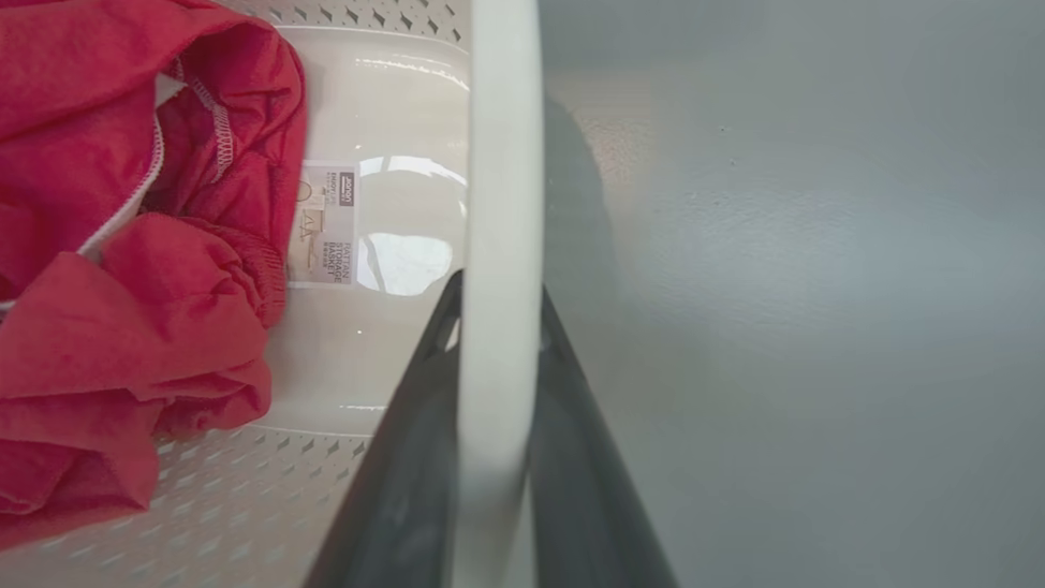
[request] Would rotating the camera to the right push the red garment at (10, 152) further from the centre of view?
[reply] yes
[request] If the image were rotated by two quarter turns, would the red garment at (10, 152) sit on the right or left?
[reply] right
